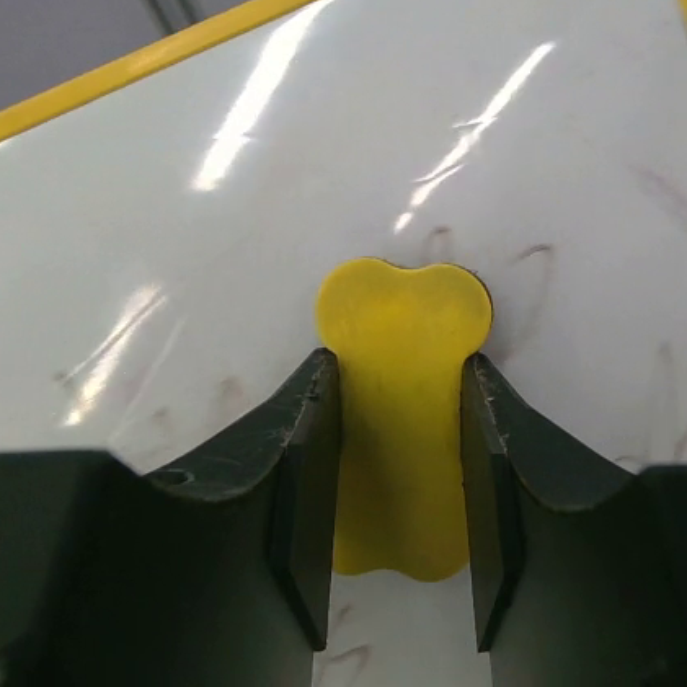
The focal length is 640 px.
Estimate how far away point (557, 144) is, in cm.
16.3
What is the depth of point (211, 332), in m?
0.154
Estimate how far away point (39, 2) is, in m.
0.409
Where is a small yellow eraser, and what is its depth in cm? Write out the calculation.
Location: (403, 328)
Opposite edges: (382, 567), (407, 269)
Apparent size = √((407 - 382)² + (567 - 269)²) = 299 px
Real size ≈ 6.6 cm
Distance from the camera = focal length · real size / apparent size = 640 · 6.6 / 299 = 14.1 cm
